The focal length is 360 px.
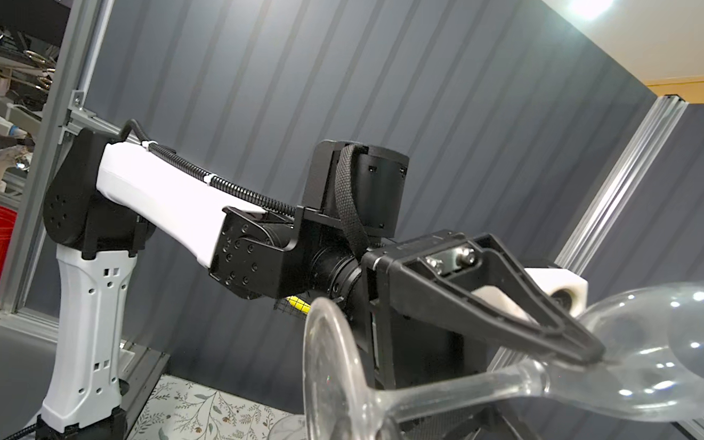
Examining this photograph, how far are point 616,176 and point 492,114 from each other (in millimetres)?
326

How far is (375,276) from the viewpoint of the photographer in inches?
7.10

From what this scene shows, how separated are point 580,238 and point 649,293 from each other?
0.765 meters

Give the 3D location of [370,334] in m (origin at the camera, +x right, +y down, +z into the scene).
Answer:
(0.010, 0.058, 0.189)

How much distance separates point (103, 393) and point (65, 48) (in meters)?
0.498

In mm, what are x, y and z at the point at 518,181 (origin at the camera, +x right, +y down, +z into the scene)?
(362, -77, 762)

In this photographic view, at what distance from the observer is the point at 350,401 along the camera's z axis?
0.275 ft

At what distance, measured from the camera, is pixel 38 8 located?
64.9cm

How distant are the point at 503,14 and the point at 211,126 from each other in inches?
22.63

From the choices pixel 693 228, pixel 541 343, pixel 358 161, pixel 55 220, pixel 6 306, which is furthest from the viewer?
pixel 6 306

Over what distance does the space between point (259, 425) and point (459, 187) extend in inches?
24.29

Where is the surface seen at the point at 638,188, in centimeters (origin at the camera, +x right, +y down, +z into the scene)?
(62.3, -6.3, 75.0)

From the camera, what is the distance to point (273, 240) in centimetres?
27.0

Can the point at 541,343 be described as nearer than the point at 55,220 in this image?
Yes

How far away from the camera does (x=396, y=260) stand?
0.549ft

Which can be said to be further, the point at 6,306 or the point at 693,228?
the point at 6,306

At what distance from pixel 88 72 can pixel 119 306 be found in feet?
1.344

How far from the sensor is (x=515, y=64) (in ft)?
2.286

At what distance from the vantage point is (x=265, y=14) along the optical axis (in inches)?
24.90

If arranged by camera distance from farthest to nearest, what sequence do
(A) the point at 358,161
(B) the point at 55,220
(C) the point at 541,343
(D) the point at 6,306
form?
1. (D) the point at 6,306
2. (B) the point at 55,220
3. (A) the point at 358,161
4. (C) the point at 541,343

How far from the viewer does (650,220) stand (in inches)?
27.33

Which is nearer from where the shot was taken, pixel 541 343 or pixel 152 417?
pixel 541 343

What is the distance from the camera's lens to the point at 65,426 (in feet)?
1.339
